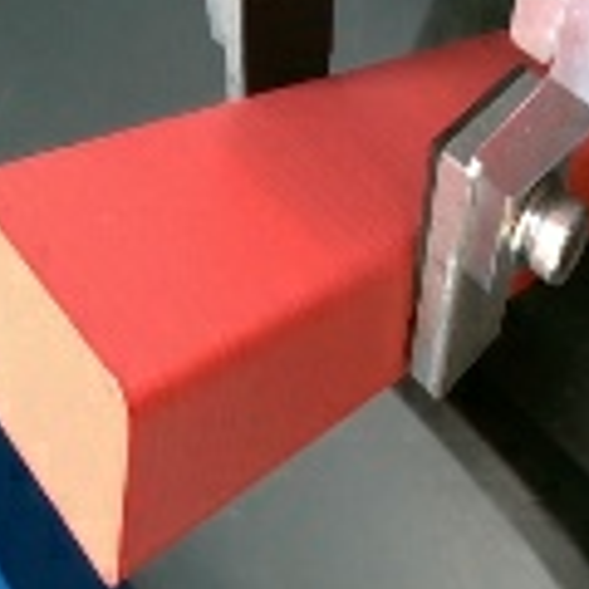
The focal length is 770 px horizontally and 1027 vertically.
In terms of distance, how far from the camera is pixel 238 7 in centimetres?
14.3

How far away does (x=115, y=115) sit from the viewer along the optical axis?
0.316 m

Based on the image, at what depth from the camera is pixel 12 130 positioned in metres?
0.353

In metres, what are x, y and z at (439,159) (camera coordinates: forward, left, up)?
(0.118, -0.022, 0.015)

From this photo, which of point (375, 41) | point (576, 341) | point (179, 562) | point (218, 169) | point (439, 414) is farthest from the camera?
point (179, 562)

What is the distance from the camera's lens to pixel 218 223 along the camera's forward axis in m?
0.118

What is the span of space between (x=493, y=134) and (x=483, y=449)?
0.200 ft

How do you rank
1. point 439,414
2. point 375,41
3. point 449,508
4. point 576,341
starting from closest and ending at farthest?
1. point 439,414
2. point 576,341
3. point 449,508
4. point 375,41

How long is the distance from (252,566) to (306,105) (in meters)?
0.147

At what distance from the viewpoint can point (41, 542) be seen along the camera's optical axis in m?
0.282

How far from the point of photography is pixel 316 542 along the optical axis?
24.8 cm

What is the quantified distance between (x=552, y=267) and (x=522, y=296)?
3.79 inches

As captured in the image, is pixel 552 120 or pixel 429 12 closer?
pixel 552 120

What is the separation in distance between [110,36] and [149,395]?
25.0cm

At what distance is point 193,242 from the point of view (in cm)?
11.4

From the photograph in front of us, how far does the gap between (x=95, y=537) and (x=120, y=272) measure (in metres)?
0.027

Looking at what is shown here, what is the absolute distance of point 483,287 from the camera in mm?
122

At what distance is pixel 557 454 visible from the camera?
0.622ft

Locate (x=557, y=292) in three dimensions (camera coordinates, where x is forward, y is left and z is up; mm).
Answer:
(205, -70, 0)

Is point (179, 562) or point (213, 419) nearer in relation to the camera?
point (213, 419)

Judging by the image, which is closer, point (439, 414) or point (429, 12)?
point (439, 414)

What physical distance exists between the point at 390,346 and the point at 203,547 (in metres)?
0.161

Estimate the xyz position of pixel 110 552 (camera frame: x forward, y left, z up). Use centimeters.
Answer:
(10.1, 2.5, -2.6)
